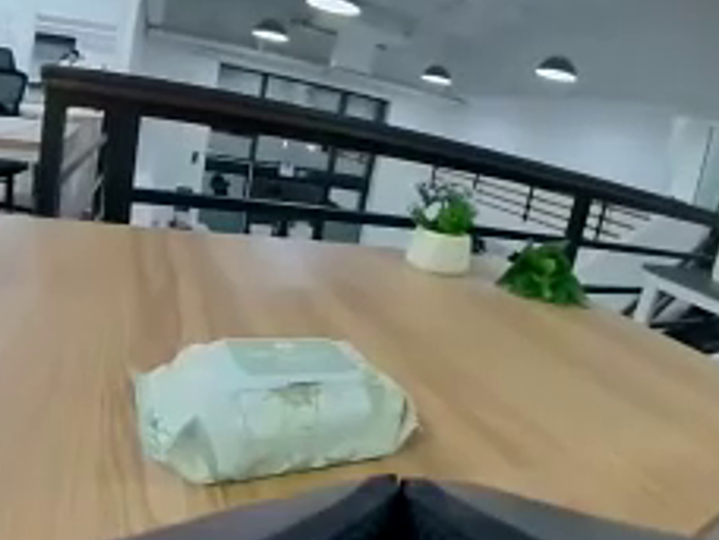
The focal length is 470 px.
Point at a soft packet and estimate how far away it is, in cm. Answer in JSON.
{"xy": [275, 405], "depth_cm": 27.8}
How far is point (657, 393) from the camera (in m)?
0.542
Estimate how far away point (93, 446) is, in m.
0.269
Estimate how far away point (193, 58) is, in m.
6.255
